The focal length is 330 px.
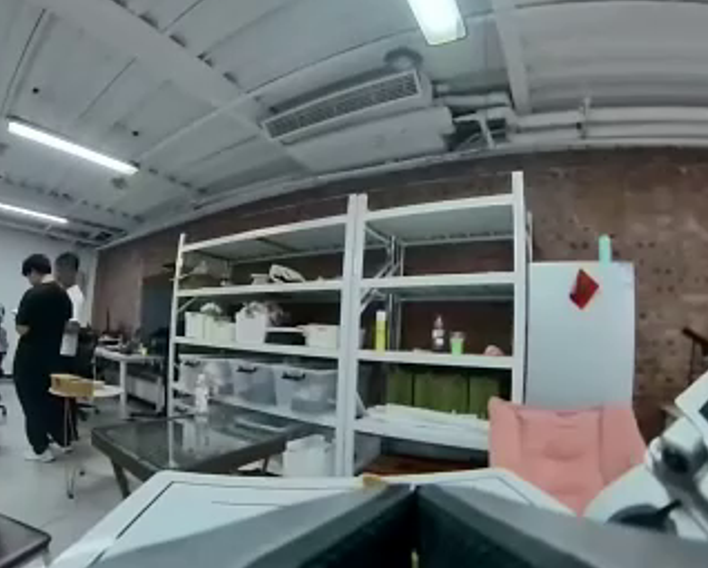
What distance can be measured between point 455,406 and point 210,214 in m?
3.863

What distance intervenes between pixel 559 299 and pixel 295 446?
1914 millimetres

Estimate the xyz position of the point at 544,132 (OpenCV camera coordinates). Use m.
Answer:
(1.276, -1.084, 2.012)

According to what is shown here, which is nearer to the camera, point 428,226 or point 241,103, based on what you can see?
point 428,226

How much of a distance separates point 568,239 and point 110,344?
5.811 metres

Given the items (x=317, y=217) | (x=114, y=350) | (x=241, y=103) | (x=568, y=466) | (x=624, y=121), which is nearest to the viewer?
(x=568, y=466)

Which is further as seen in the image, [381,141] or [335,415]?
[381,141]

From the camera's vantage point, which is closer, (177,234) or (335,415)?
(335,415)

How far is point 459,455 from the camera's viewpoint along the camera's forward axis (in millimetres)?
2064

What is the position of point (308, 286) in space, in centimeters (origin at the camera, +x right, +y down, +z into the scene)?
(-31.3, 1.3, 230.6)

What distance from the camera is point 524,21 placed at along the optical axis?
1.593 meters

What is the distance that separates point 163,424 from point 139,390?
157.93 inches

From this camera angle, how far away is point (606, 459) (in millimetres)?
1018

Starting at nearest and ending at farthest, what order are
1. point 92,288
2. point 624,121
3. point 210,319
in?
point 624,121 < point 210,319 < point 92,288

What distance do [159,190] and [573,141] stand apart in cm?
491.4

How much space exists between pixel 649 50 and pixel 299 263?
3.286 metres

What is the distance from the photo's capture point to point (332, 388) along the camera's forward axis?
2121 mm

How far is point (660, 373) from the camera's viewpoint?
5.217 feet

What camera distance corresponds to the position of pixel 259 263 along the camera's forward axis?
3597 millimetres

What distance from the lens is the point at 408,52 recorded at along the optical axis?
1.591 metres

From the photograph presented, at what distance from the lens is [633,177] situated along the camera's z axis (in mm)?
1879

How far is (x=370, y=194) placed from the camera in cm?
302.9

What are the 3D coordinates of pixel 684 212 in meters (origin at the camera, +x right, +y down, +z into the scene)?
(2.234, -0.561, 1.650)
